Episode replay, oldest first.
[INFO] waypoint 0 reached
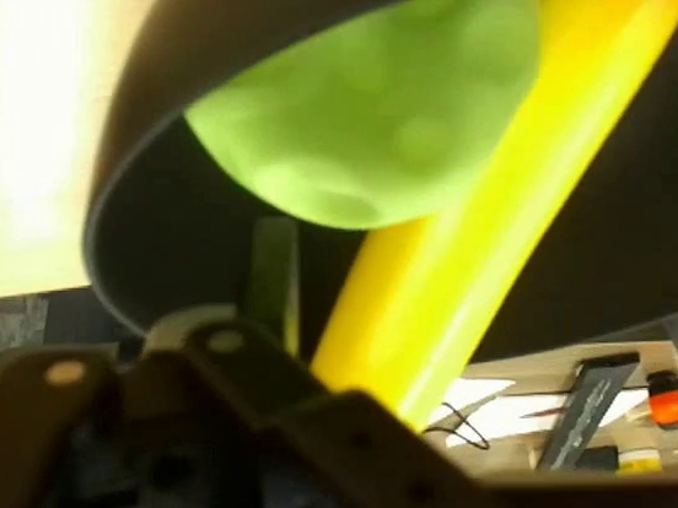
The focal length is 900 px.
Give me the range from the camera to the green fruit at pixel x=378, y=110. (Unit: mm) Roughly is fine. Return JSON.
{"answer_mm": 145}
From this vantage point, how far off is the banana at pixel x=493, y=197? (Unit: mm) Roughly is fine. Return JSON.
{"answer_mm": 182}
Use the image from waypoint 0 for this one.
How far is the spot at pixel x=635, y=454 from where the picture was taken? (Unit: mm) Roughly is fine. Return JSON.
{"answer_mm": 1725}
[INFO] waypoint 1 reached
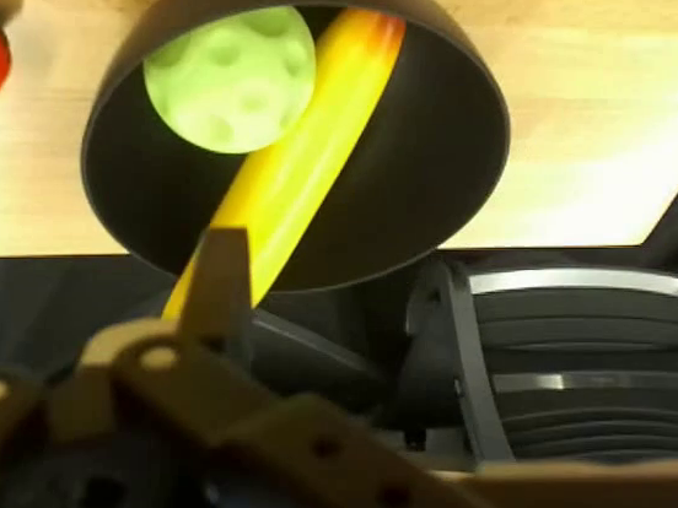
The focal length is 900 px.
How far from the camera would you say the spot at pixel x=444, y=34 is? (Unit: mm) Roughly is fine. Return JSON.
{"answer_mm": 290}
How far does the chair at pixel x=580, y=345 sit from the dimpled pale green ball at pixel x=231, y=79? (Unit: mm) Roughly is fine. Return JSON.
{"answer_mm": 1150}
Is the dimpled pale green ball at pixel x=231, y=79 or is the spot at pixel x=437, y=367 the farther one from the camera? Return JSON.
{"answer": "spot at pixel x=437, y=367"}
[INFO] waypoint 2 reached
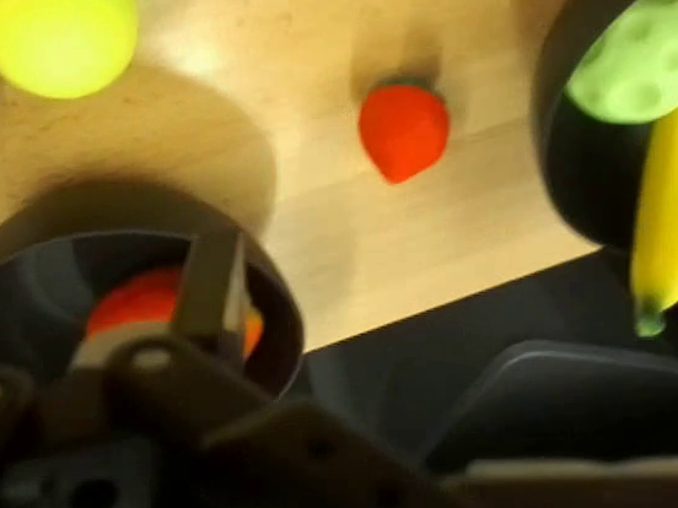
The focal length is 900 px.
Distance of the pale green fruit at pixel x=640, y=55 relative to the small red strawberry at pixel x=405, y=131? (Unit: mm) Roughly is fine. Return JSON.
{"answer_mm": 105}
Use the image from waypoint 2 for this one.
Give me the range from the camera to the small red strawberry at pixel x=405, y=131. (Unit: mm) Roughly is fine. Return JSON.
{"answer_mm": 400}
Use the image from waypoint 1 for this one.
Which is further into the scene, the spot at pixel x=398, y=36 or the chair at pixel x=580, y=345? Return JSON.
{"answer": "chair at pixel x=580, y=345"}
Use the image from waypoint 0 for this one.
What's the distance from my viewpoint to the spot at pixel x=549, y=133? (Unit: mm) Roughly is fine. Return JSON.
{"answer_mm": 172}
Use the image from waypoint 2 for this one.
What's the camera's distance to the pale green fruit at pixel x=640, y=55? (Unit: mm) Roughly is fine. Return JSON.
{"answer_mm": 351}
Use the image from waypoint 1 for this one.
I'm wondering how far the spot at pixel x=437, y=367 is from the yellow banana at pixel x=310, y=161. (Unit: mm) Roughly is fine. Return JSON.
{"answer_mm": 1157}
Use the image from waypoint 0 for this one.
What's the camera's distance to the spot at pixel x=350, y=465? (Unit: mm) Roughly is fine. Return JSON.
{"answer_mm": 88}
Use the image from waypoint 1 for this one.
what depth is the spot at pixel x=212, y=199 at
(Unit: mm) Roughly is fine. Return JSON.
{"answer_mm": 405}
